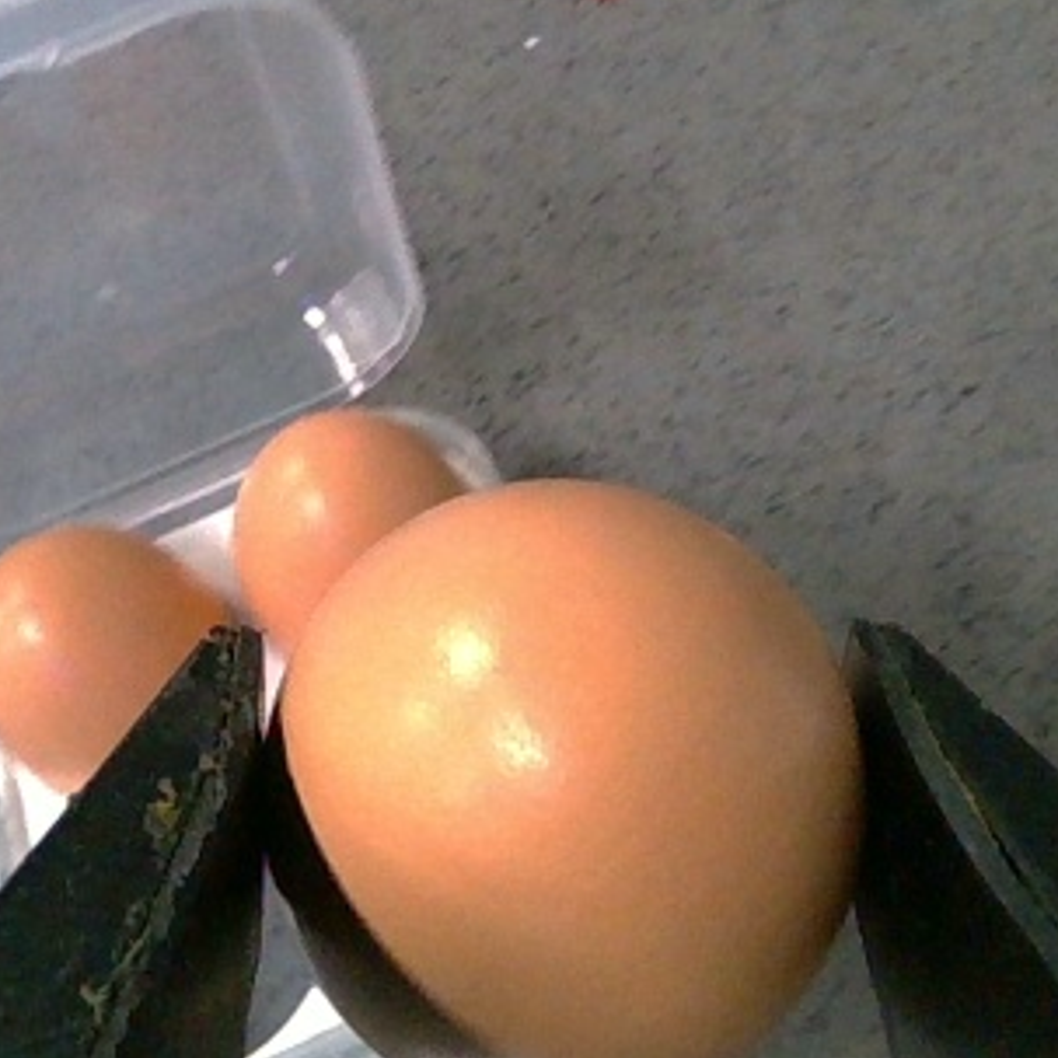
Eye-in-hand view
Query: Would you mind estimating how wide the egg at 567,714 is (inches)?
Result: 1.4
Query: what is distance of the egg at 567,714 to the camera
I need it in inches.
Result: 3.2
